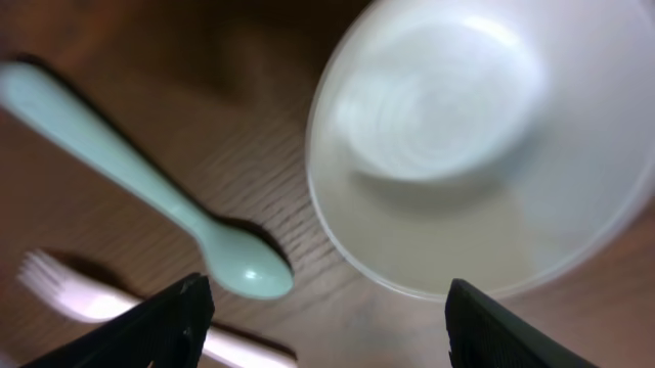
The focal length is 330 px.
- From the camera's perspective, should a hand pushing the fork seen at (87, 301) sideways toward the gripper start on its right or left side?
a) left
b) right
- a
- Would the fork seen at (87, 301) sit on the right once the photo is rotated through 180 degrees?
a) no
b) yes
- b
